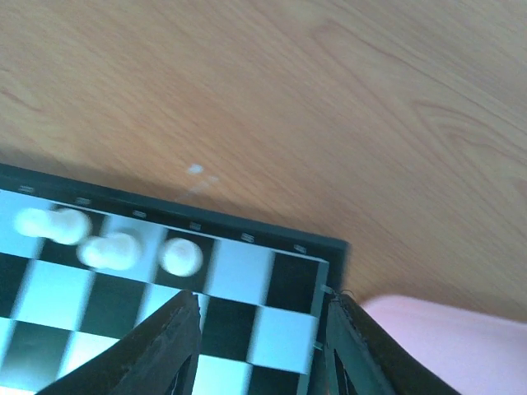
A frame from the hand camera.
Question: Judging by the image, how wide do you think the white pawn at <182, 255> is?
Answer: ~2.3 centimeters

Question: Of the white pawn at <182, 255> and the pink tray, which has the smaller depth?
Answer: The white pawn

